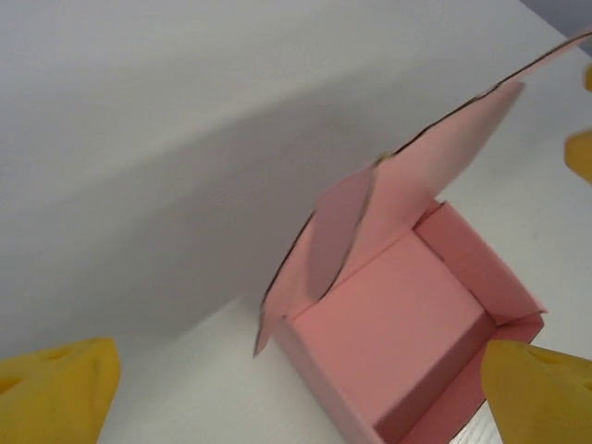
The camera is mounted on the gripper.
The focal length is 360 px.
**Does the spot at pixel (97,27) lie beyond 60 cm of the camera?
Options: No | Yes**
No

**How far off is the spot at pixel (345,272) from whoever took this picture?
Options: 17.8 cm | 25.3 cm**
25.3 cm

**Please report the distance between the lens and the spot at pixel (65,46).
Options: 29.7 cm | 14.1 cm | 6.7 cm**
29.7 cm

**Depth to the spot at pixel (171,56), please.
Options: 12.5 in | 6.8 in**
12.5 in

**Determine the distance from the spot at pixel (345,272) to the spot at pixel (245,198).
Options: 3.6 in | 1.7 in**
3.6 in

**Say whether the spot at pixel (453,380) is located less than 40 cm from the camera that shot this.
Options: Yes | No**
Yes

